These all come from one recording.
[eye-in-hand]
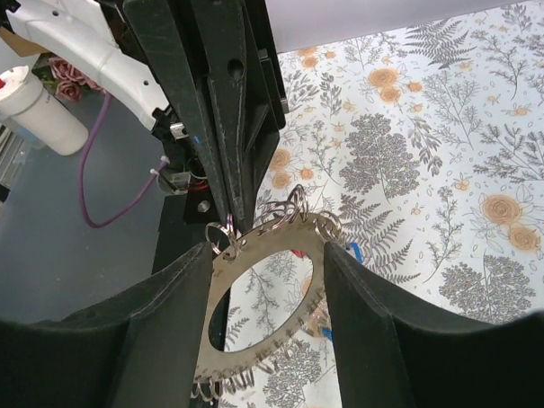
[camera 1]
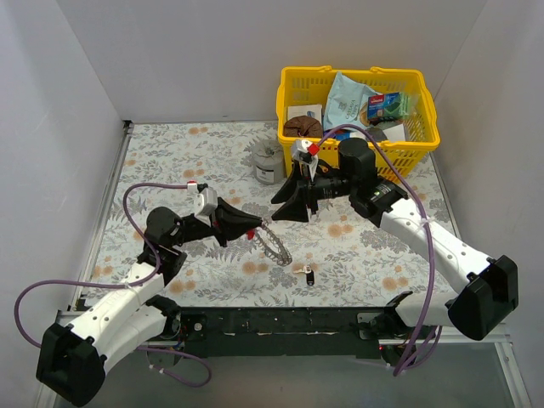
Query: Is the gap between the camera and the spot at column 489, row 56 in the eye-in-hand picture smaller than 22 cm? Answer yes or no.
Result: No
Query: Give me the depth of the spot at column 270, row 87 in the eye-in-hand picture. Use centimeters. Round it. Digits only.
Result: 21
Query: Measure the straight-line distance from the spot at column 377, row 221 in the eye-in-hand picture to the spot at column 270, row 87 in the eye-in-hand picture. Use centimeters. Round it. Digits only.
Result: 29
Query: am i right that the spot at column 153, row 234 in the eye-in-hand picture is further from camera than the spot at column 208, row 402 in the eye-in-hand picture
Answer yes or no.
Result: Yes
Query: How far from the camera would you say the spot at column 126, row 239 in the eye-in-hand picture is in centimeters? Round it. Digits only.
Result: 56
